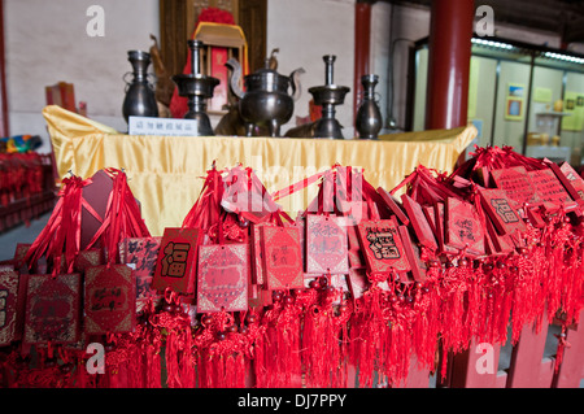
- Please report the distance between the lens and the yellow altar cloth.
- roughly 2.02 m
- How long is the yellow altar cloth physically?
- roughly 1.85 m
